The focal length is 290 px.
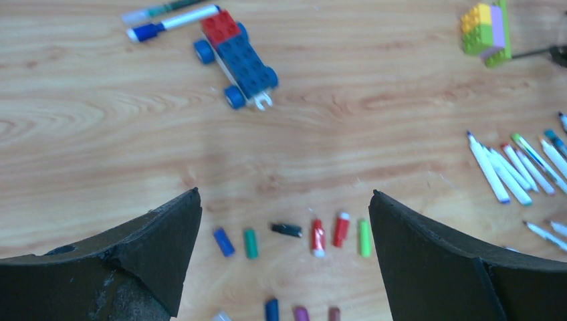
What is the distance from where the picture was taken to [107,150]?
1.006ft

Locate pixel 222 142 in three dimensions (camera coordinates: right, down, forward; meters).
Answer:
(-0.077, -0.024, 0.334)

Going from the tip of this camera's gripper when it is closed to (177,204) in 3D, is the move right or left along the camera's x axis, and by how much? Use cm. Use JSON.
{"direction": "left", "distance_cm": 4.4}

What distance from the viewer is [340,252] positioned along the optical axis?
0.34m

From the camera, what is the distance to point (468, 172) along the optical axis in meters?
0.40

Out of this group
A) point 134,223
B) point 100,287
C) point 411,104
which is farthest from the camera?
point 411,104

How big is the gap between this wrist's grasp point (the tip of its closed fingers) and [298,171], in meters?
0.20

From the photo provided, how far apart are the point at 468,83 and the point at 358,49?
177mm

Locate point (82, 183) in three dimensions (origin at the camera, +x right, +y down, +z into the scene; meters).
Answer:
(-0.214, 0.021, 0.297)

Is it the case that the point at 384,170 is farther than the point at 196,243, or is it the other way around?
the point at 384,170

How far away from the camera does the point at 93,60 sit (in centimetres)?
31.8

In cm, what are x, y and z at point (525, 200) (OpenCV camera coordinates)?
(33.1, 5.2, 40.0)

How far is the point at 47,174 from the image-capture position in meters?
0.29

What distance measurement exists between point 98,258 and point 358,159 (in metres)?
0.33

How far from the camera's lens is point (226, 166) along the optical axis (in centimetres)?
33.1

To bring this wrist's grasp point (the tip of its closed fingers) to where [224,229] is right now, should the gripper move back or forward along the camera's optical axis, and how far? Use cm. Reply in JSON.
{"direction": "forward", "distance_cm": 17.0}

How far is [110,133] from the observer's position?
0.31 m

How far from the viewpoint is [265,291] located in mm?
317

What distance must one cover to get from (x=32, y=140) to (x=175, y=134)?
139mm

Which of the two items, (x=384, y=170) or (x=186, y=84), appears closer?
(x=186, y=84)

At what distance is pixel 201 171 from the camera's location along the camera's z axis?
0.32 metres

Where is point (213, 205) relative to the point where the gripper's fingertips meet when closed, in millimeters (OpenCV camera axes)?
(-82, 30, 171)

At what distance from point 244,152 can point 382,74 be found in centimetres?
21.9

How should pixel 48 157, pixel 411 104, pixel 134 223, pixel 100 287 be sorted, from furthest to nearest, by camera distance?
pixel 411 104 > pixel 48 157 > pixel 134 223 > pixel 100 287

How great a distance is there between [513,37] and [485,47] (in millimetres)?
98

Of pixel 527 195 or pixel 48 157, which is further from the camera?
pixel 527 195

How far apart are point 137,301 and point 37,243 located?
28.3cm
